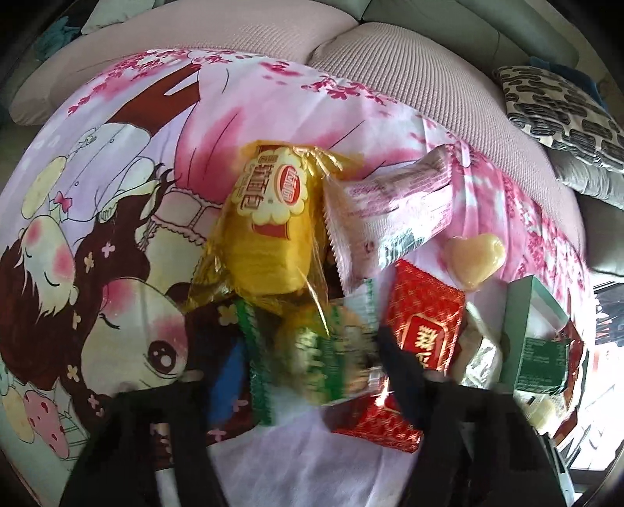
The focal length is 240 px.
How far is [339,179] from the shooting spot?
11.3 cm

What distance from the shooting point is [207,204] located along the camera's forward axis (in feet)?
0.435

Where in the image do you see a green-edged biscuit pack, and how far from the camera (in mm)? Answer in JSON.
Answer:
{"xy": [328, 354], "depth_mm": 102}

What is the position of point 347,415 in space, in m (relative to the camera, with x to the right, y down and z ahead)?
(0.021, 0.084, 0.117)

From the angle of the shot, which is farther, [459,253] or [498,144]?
[498,144]

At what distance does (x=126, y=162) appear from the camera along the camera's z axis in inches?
4.75

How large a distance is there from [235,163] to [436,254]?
15.4 centimetres

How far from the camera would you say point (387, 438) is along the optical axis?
109 mm

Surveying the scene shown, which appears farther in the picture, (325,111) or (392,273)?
(325,111)

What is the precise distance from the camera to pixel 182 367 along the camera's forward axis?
0.354 ft

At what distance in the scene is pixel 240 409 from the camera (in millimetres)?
108

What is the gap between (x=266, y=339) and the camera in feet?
0.343

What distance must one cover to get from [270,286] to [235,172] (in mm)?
88

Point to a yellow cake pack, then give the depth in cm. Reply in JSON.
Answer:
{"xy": [269, 229], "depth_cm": 9.1}

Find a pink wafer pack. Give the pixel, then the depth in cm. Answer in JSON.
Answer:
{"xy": [394, 211], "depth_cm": 11.0}

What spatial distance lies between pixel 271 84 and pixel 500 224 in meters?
0.262

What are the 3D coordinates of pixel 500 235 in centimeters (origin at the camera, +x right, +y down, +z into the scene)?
(18.7, -3.3, 18.0)

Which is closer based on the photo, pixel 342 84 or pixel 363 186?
pixel 363 186

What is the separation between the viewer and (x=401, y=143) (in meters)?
0.180

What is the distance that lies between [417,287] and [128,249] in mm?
182
